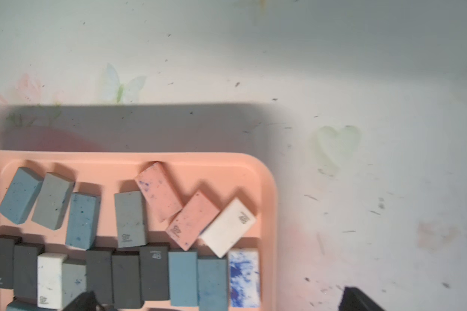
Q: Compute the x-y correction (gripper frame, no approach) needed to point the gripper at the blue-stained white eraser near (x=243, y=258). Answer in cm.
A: 2.5 centimetres to the right, then 7.9 centimetres down
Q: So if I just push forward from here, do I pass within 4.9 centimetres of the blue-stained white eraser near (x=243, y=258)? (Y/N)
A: N
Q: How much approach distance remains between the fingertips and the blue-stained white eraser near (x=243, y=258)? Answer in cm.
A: around 9.1 centimetres
